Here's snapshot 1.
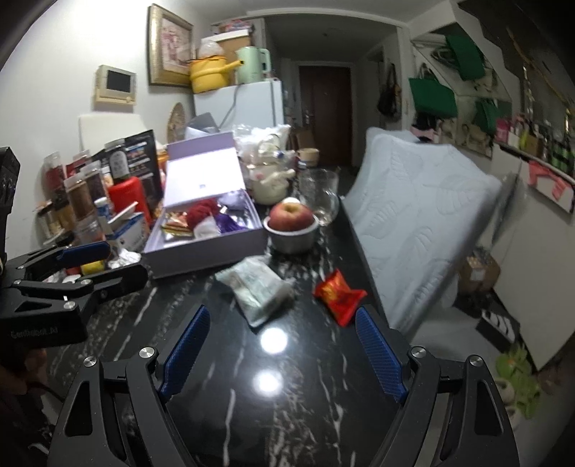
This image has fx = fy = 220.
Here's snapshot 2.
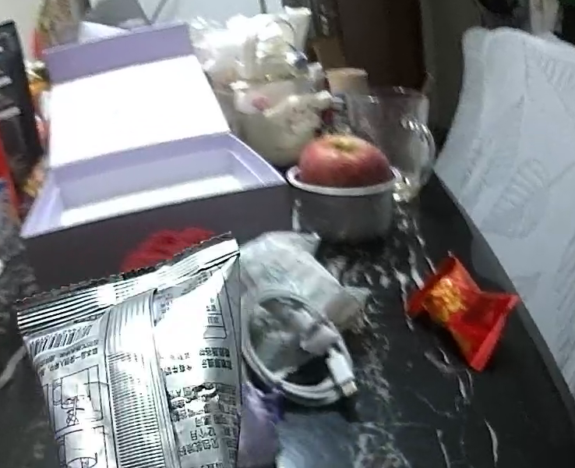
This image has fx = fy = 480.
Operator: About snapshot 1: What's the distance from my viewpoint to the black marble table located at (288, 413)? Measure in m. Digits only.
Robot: 0.176
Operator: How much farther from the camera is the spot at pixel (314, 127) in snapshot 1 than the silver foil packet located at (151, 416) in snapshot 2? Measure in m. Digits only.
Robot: 3.444
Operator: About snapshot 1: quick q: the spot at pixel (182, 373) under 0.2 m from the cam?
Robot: Yes
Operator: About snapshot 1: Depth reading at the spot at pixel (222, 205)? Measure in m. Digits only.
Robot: 0.476
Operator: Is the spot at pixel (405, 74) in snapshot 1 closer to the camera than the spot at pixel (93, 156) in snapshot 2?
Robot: No
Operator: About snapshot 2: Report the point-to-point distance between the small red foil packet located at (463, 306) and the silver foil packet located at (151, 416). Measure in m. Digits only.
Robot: 0.235
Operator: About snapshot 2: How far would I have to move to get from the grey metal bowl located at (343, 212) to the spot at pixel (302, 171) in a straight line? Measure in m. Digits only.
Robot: 0.050
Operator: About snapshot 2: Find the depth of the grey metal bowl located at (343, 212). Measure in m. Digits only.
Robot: 0.387
